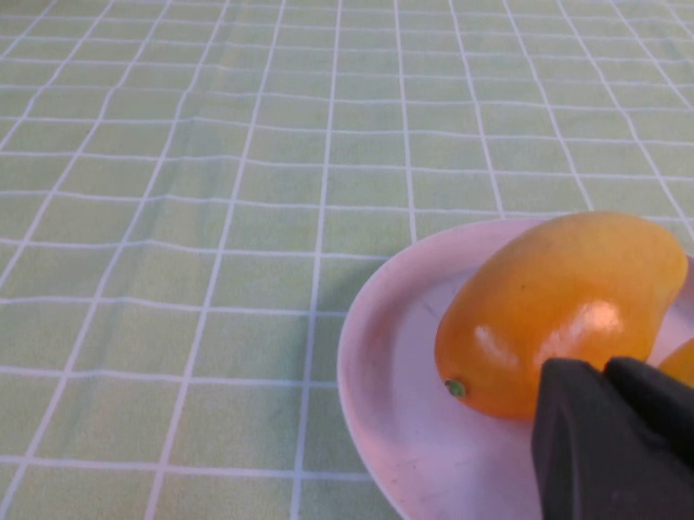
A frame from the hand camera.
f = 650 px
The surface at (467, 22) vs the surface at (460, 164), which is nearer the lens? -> the surface at (460, 164)
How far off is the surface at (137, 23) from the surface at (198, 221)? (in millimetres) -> 268 mm
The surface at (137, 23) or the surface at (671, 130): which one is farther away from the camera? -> the surface at (137, 23)
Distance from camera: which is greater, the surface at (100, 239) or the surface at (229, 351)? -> the surface at (100, 239)
